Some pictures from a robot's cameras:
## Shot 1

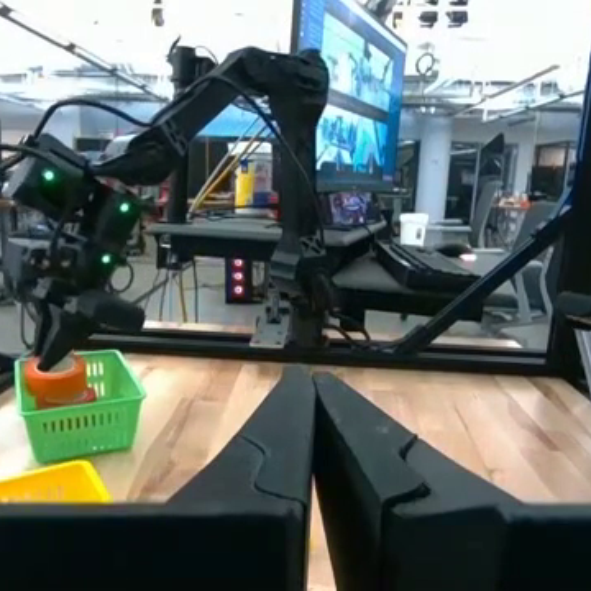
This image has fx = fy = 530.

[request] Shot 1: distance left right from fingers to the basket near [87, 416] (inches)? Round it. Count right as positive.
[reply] -7
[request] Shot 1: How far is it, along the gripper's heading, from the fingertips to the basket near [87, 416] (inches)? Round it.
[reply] 12
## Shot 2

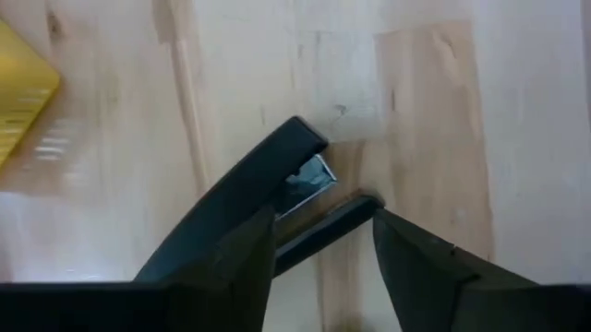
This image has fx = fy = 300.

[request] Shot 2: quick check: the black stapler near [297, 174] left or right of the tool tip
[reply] left
